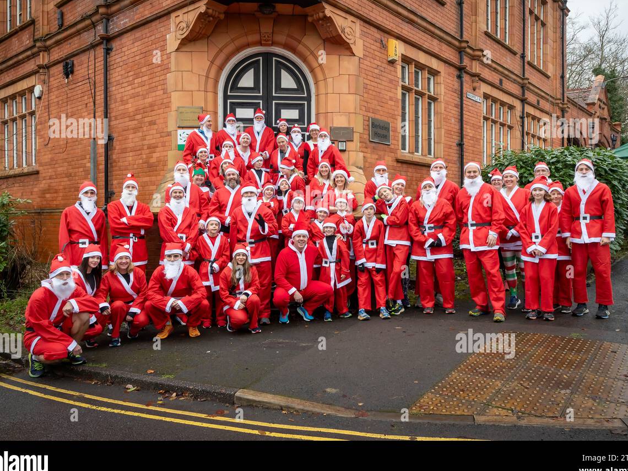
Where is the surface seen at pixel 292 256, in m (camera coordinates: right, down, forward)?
(-0.33, 0.33, 7.39)

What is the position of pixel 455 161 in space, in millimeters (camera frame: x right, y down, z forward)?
(4113, -2157, 13754)

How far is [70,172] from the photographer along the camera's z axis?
1282cm

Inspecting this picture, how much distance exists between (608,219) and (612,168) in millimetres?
4179

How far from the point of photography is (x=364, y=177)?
32.8 ft

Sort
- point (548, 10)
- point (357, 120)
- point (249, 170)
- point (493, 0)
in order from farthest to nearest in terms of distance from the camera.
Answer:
point (548, 10) > point (493, 0) > point (357, 120) > point (249, 170)

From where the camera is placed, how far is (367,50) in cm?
1039

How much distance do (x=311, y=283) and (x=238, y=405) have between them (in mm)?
3048

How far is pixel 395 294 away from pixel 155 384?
13.0 ft

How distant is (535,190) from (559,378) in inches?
126

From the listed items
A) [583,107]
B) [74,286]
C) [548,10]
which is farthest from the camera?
[583,107]

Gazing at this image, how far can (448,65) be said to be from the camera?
13473 mm

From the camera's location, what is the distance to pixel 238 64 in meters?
10.1

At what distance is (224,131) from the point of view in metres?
9.18

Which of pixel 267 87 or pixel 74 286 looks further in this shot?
pixel 267 87

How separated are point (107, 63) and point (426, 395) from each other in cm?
1083

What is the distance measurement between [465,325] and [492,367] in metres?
1.66

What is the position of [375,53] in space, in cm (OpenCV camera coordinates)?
(138, -409, 1063)

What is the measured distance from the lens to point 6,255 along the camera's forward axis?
32.5 ft

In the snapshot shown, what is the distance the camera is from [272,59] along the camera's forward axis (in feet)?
33.0

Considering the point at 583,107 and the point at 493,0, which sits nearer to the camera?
the point at 493,0

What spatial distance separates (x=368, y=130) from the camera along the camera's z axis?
1034 cm

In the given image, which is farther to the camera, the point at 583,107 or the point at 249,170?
the point at 583,107
